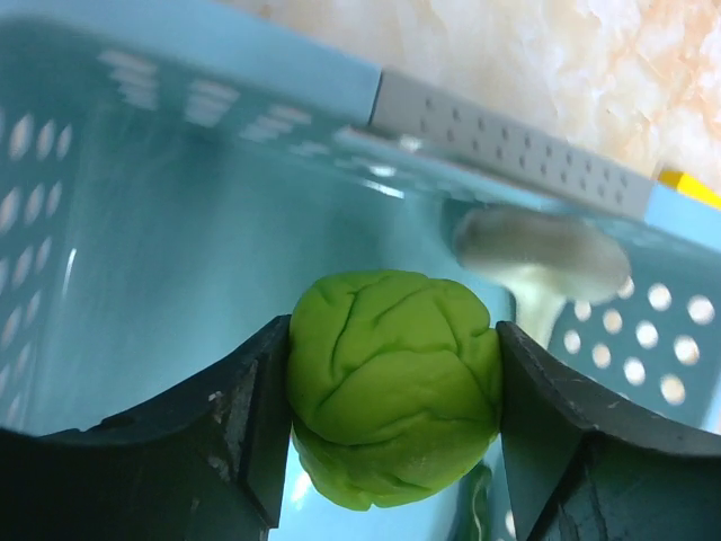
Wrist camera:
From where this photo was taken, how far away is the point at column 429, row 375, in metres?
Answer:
Approximately 0.113 metres
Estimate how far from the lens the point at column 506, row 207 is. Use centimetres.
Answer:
Approximately 14.9 centimetres
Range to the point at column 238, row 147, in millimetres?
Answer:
Approximately 161 millimetres
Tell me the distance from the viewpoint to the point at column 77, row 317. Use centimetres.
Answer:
Approximately 15.7 centimetres
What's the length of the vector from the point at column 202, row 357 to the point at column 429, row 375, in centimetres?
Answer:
Approximately 9.3 centimetres
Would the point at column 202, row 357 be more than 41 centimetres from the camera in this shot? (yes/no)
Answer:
No
